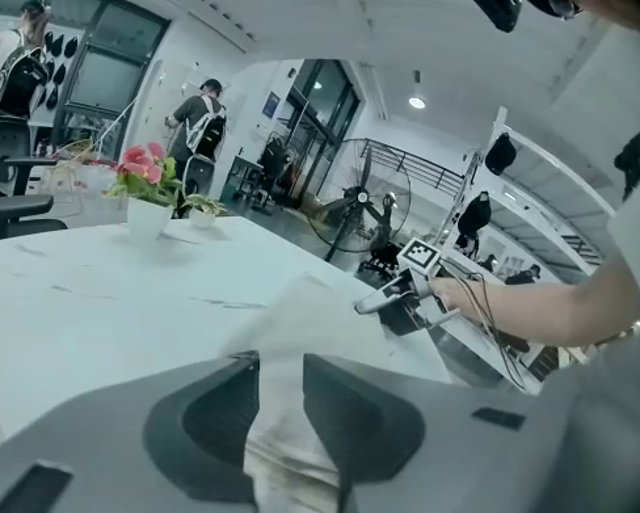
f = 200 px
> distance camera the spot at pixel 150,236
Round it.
around 0.26 m
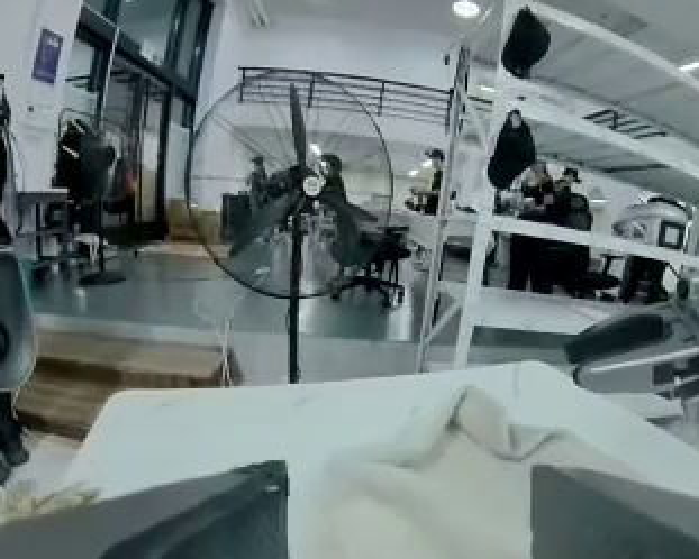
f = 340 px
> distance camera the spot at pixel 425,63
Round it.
around 6.32 m
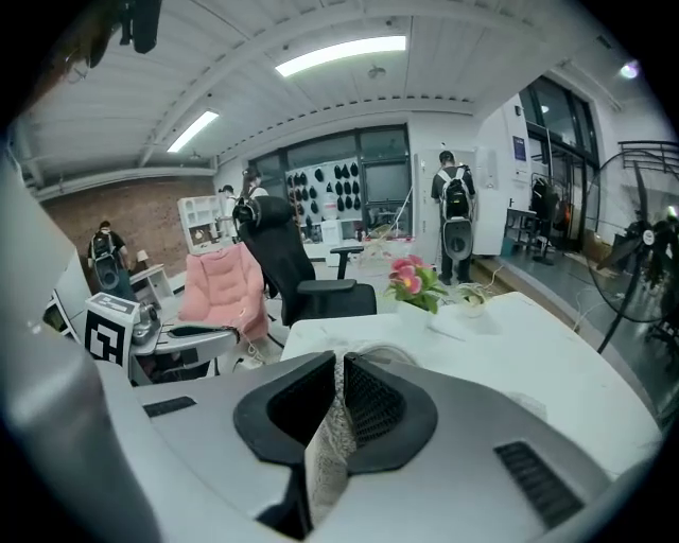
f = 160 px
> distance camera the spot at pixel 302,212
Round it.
around 3.36 m
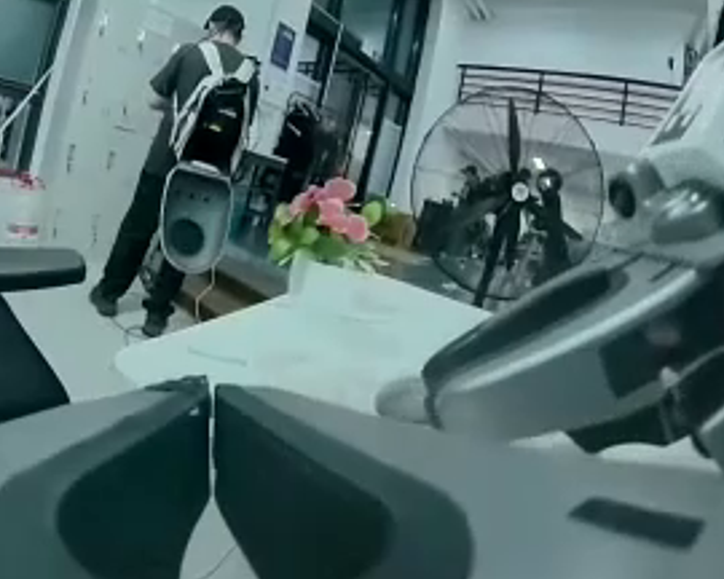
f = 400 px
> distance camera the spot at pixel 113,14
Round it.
around 1.76 m
